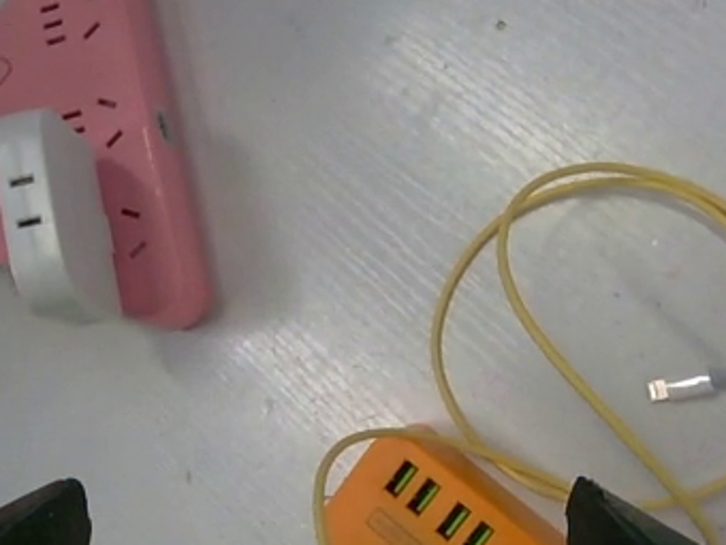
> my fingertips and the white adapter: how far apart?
15.1 cm.
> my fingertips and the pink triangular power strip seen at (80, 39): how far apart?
24.0 cm.
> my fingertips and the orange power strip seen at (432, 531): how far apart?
13.2 cm.
